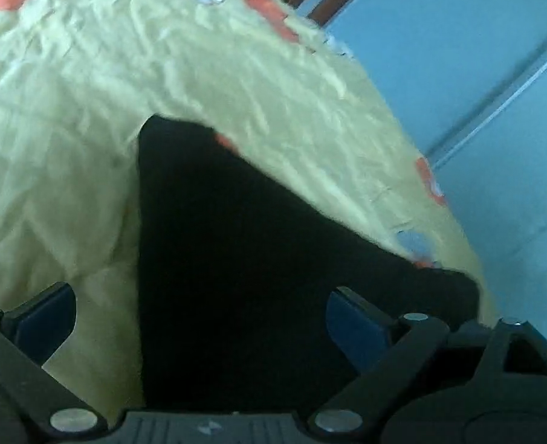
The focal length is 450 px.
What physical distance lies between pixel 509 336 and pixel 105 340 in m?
0.126

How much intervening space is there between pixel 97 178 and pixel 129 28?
160 millimetres

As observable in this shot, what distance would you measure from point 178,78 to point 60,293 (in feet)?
0.706

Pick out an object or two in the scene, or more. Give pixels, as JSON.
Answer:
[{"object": "black pants", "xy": [249, 256]}]

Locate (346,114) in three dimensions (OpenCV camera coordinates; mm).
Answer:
(86, -122, 508)

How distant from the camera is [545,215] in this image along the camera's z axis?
2.593 ft

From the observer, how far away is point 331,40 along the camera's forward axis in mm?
710

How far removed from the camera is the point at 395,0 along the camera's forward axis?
129.6 centimetres

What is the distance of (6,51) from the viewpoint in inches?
7.50

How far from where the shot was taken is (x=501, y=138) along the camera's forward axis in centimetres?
91.0

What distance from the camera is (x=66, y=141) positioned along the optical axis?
0.187 metres

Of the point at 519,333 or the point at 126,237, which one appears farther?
the point at 126,237

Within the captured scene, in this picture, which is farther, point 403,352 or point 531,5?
point 531,5

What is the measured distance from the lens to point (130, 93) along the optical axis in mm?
248

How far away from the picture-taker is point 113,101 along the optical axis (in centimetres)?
23.1

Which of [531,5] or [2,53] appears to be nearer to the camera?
[2,53]

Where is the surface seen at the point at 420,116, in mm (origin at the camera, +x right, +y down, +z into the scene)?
(388, -264, 1105)

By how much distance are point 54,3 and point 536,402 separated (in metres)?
0.312
